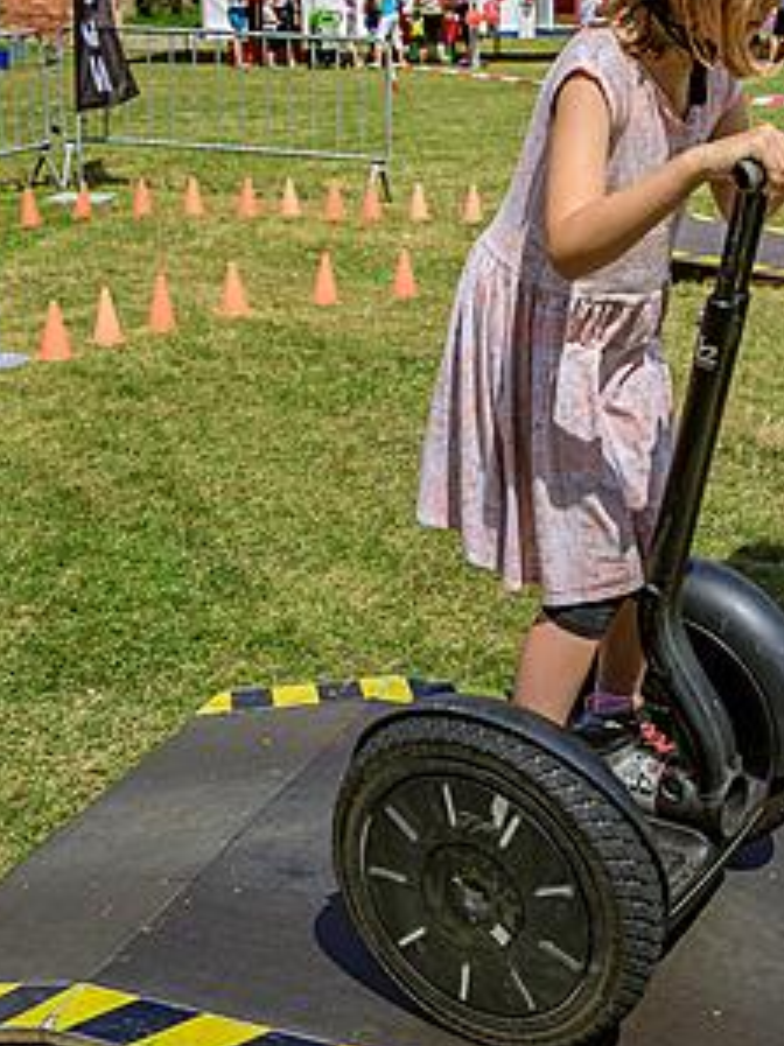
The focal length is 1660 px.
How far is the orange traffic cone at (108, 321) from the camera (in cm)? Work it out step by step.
Endpoints: (107, 288), (101, 348)
Actual size ≈ 30.2 cm
Size in pixels = √((107 − 101)² + (348 − 288)²) = 60 px
Distance = focal length × actual size / size in pixels = 1660 × 30.2 / 60 = 835.5 cm
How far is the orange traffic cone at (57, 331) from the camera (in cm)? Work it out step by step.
Endpoints: (54, 301), (54, 362)
Actual size ≈ 29.6 cm
Size in pixels = 362 − 301 = 61 px
Distance = focal length × actual size / size in pixels = 1660 × 29.6 / 61 = 805.5 cm
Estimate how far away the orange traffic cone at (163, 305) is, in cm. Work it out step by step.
Endpoints: (162, 269), (161, 334)
Actual size ≈ 33.6 cm
Size in pixels = √((162 − 161)² + (334 − 269)²) = 65 px
Distance = focal length × actual size / size in pixels = 1660 × 33.6 / 65 = 858.1 cm
